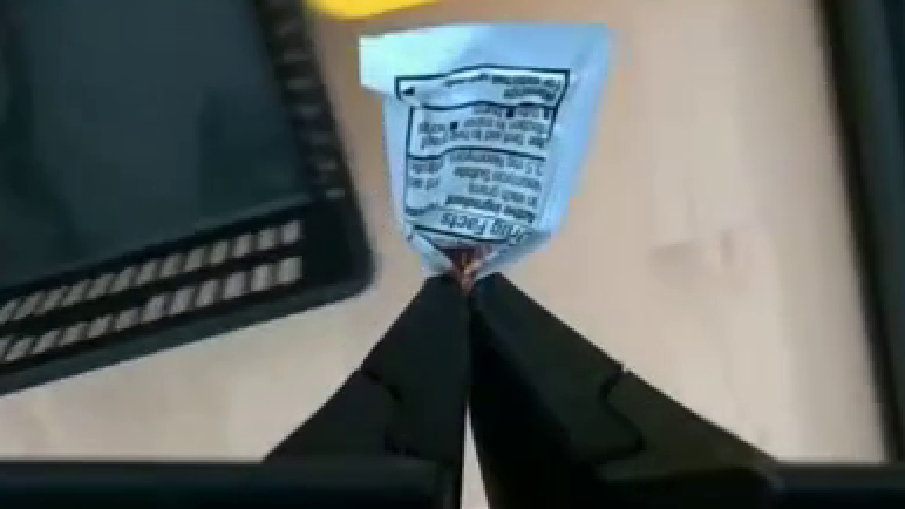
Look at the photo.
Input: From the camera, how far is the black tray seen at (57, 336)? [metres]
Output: Close to 0.183 m.
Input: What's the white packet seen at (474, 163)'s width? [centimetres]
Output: That'd be about 2.7 cm.
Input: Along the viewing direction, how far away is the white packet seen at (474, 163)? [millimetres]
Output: It's about 101 mm away.
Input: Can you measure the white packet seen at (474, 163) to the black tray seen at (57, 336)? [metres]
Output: approx 0.129 m
